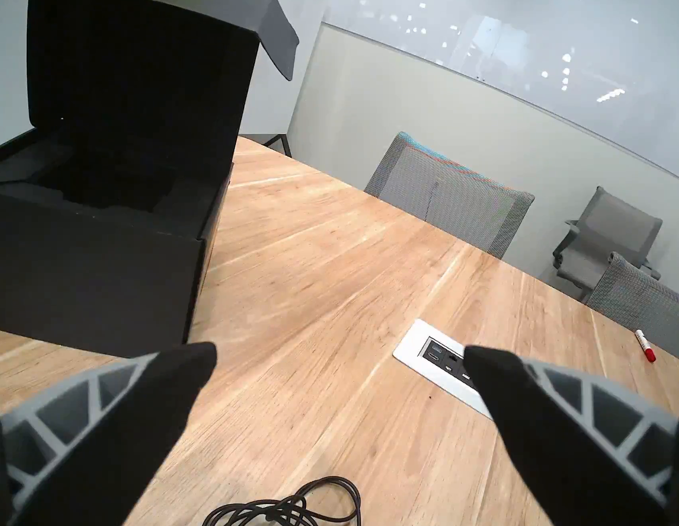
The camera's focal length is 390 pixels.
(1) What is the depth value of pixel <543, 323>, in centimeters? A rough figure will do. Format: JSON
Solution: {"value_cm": 77}
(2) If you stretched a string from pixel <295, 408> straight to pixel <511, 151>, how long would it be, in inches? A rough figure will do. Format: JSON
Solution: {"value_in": 98}
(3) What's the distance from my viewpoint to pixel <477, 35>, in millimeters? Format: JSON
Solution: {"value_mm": 2299}
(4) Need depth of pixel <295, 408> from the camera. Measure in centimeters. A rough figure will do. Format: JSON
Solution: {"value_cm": 40}
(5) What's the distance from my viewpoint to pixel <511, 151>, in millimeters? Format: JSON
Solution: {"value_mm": 2421}
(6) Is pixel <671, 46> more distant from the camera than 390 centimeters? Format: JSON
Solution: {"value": false}
